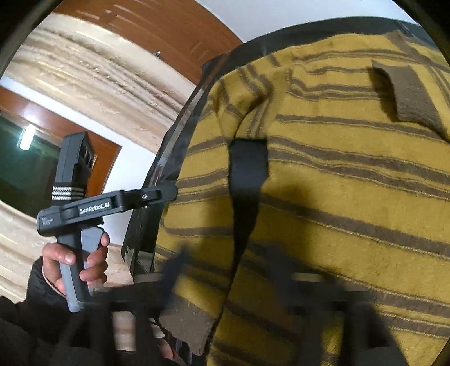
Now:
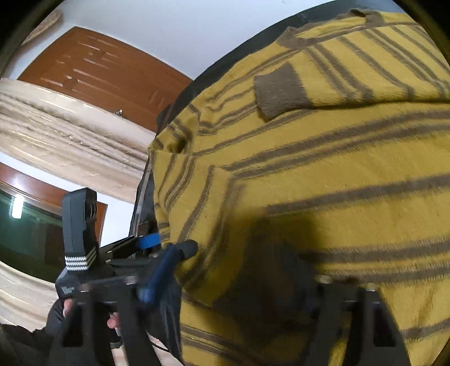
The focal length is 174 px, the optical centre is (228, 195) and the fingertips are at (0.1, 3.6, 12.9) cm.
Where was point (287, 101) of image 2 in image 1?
[421, 113]
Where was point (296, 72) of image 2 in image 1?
[423, 85]
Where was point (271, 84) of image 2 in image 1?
[398, 81]
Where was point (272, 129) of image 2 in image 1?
[400, 133]
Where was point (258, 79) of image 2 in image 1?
[378, 65]
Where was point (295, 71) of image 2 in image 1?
[422, 83]
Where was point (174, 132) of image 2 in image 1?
[249, 81]
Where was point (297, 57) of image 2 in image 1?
[420, 69]
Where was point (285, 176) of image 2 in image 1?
[419, 202]
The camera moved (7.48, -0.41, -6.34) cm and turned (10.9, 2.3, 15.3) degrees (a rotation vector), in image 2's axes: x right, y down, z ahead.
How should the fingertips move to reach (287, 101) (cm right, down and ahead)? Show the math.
In image 1: (421, 113)
Lens distortion: too large to triangulate
Depth ≈ 14.6 cm
Right of the camera ≈ 5.8 cm
Down from the camera ≈ -9.3 cm
Offset = (right, down, depth) − fingertips = (5.8, -9.3, 14.6) − (0.1, 3.6, 12.9) = (5.7, -12.9, 1.7) cm
Between the fingers? no
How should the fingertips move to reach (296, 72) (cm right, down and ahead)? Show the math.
In image 1: (423, 85)
Lens distortion: too large to triangulate
Depth ≈ 14.3 cm
Right of the camera ≈ 7.4 cm
Down from the camera ≈ -13.4 cm
Offset = (right, down, depth) − fingertips = (7.4, -13.4, 14.3) − (0.1, 3.6, 12.9) = (7.3, -17.0, 1.4) cm
Between the fingers? no
